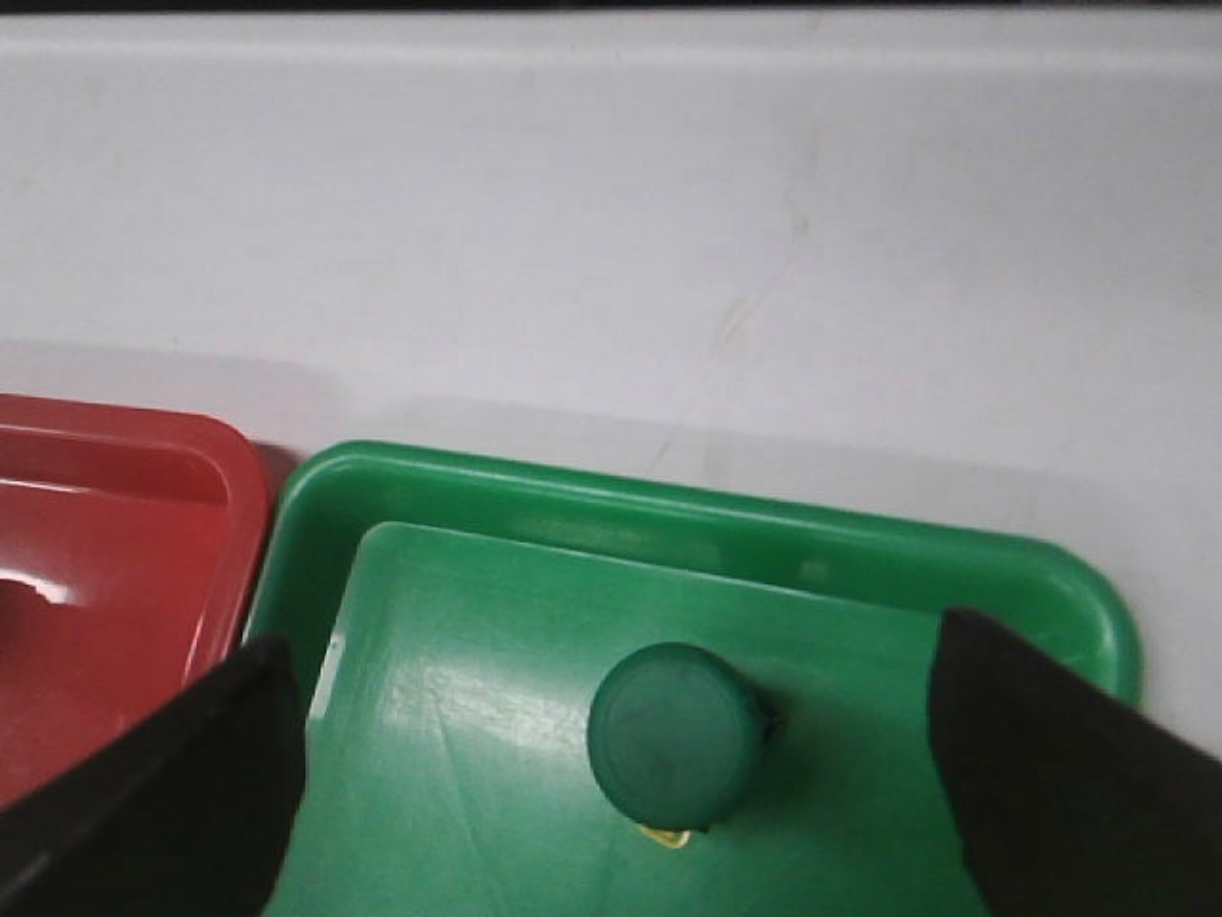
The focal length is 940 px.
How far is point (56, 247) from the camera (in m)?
0.388
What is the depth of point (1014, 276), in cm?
30.0
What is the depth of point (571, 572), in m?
0.298
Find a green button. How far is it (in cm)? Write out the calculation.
Pixel: (676, 730)
Endpoints: (631, 818), (712, 656)
Size in pixels = sqrt((712 - 631)**2 + (818 - 656)**2) = 181 px
True size ~ 3.8 cm
Depth = focal length * true size / size in pixels = 940 * 3.8 / 181 = 19.7 cm
